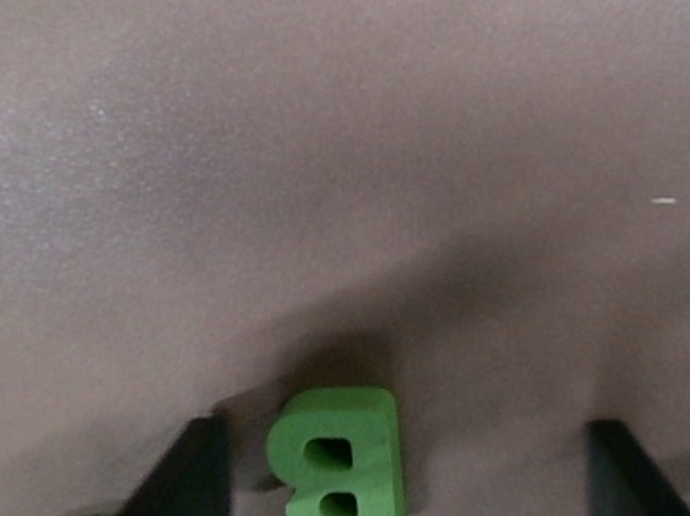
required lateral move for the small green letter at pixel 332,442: left
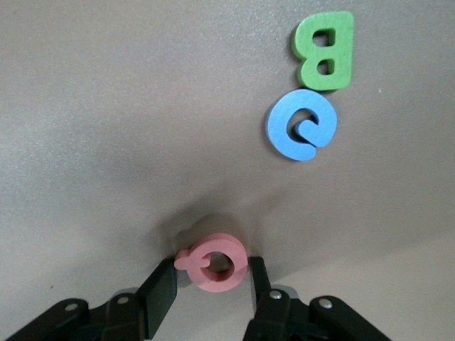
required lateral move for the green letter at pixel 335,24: right
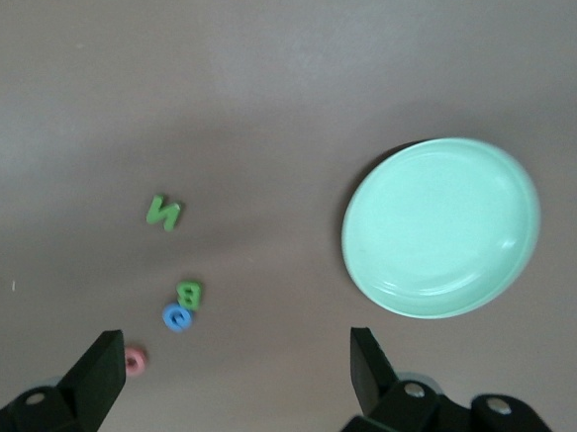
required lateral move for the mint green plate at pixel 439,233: right
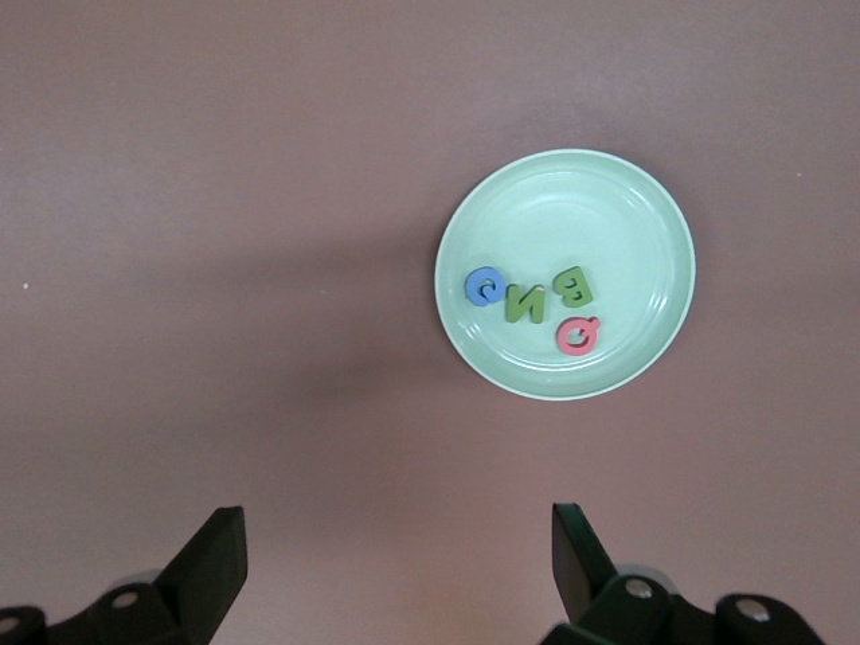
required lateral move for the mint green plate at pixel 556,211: right
